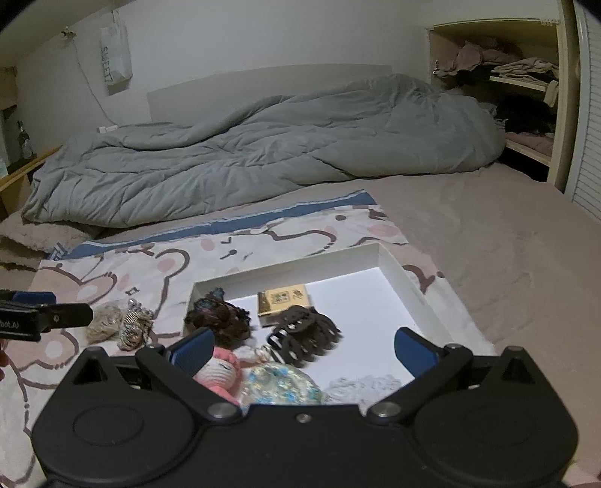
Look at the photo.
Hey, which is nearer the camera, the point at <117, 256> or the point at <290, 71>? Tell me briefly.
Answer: The point at <117, 256>, I think.
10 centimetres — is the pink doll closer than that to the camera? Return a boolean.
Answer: False
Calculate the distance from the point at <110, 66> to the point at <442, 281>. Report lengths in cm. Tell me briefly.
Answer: About 141.6 centimetres, straight-line.
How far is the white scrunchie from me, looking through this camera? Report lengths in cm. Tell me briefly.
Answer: Roughly 25.6 centimetres.
